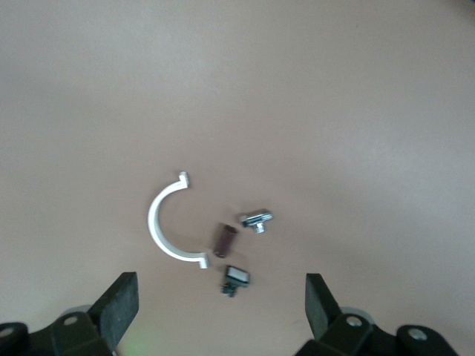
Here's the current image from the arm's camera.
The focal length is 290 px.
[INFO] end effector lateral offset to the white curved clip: 6.9 cm to the left
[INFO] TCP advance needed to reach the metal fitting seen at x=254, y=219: 39.3 cm
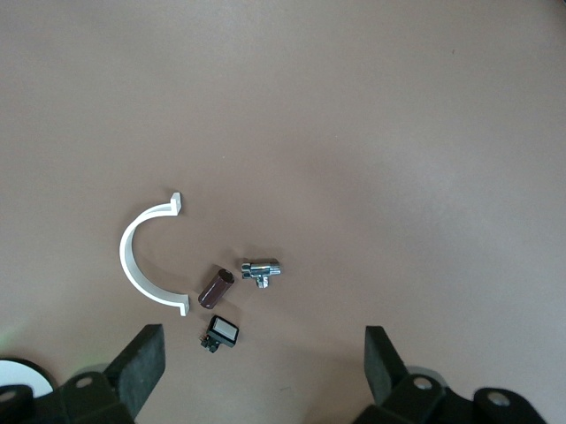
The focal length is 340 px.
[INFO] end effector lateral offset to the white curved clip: 15.2 cm to the left
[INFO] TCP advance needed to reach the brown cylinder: 34.5 cm
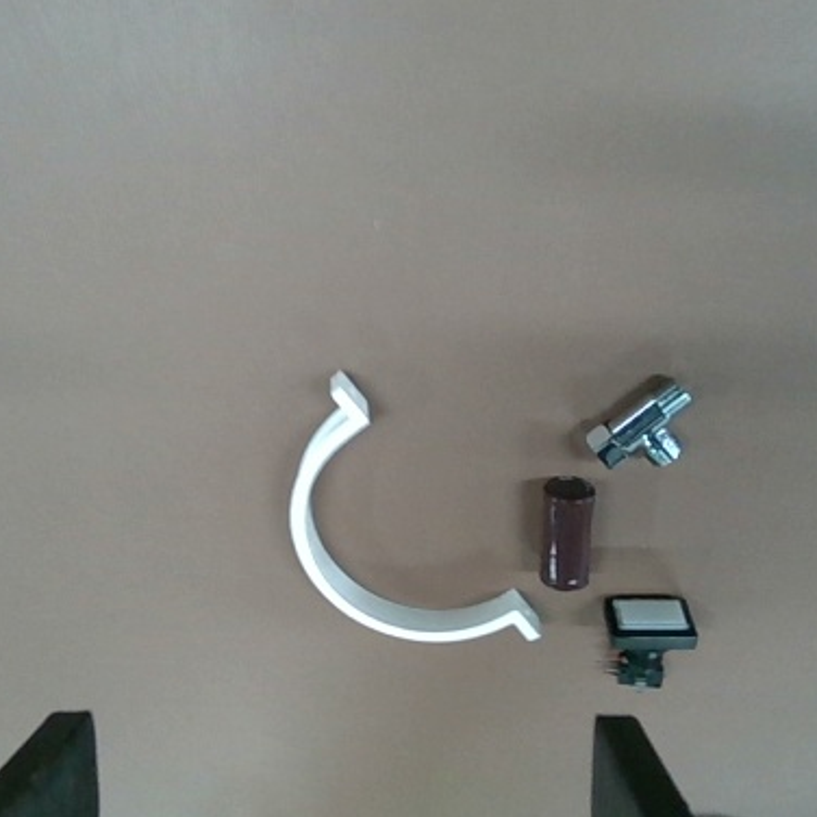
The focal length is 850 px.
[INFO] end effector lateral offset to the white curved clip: 2.2 cm to the right
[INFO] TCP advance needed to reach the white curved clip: 34.7 cm
